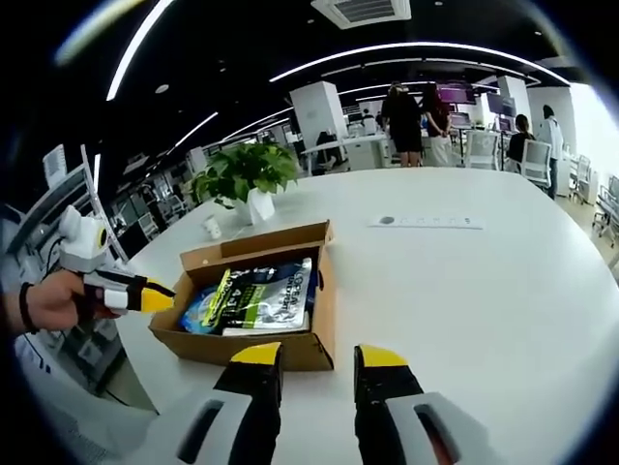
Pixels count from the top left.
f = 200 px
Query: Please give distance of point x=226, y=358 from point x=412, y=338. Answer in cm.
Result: Close to 25.0cm.
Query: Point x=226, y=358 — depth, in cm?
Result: About 23.3cm.
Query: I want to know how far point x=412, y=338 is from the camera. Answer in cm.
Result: Roughly 22.7cm.
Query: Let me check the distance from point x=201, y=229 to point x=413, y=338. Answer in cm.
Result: About 102.4cm.
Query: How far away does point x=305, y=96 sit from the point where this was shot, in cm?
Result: It's 439.5cm away.
